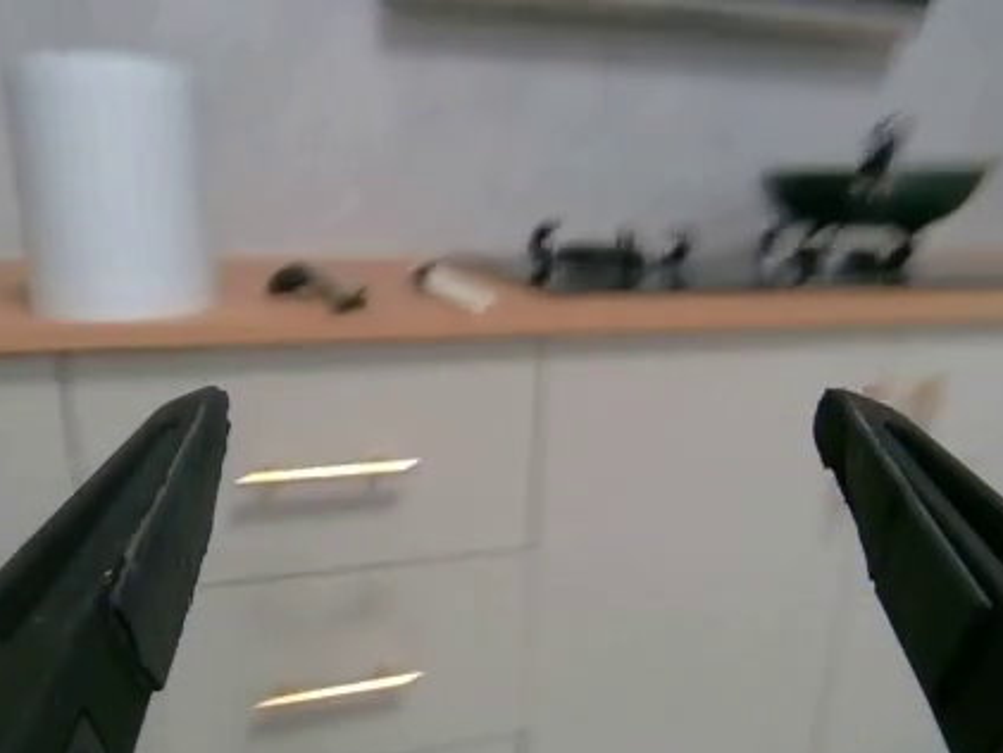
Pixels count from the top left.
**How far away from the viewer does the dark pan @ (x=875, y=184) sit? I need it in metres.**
0.851

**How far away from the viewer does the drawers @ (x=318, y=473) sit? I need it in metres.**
0.665

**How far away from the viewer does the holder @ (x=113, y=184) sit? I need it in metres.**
0.577

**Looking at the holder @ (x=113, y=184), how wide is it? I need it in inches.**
5.1

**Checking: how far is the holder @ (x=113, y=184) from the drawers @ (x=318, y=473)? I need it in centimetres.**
26.9

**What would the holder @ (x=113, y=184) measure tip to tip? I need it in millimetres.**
190

